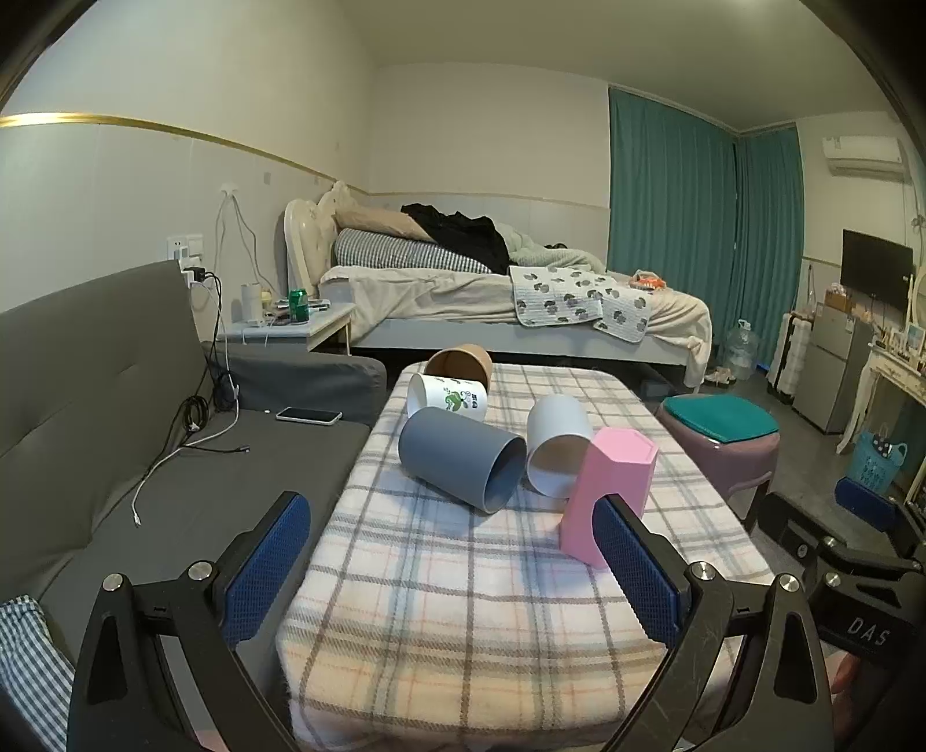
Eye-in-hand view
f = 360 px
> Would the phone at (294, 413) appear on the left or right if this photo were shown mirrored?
right
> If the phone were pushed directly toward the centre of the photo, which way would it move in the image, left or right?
right
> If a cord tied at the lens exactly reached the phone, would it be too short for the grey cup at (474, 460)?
no
